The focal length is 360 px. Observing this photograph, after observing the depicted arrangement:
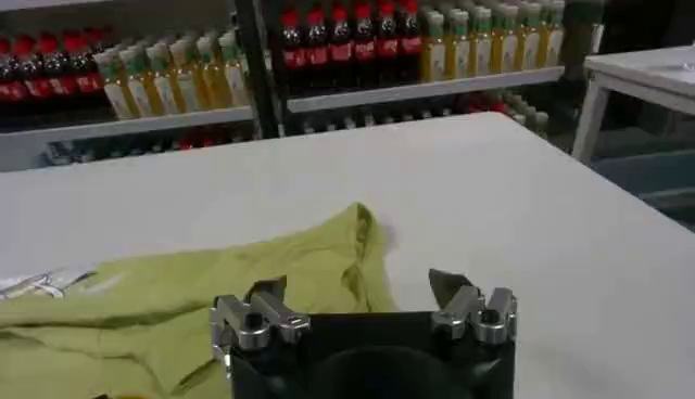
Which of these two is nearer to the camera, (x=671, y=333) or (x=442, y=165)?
(x=671, y=333)

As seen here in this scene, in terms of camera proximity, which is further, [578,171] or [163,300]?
[578,171]

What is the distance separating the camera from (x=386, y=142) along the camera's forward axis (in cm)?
61.2

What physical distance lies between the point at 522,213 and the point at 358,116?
3.297 ft

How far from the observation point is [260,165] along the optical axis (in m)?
0.578

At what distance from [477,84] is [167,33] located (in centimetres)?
107.7

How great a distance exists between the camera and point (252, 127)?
4.401ft

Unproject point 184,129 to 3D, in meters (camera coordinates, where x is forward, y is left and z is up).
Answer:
(1.298, 0.608, 0.279)

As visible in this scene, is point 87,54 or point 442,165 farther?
point 87,54

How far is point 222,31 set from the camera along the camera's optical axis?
1161mm

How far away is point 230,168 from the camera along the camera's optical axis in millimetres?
575

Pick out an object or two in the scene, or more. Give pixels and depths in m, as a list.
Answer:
- T-shirt (196, 280): 0.352 m

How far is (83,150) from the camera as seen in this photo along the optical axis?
1.305 meters

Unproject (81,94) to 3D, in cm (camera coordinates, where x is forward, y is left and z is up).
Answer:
(108.1, 82.1, 33.9)

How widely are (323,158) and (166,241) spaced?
261 millimetres

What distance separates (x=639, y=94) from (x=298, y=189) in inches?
35.51

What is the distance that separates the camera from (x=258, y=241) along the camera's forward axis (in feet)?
1.326

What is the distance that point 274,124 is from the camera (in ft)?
3.523
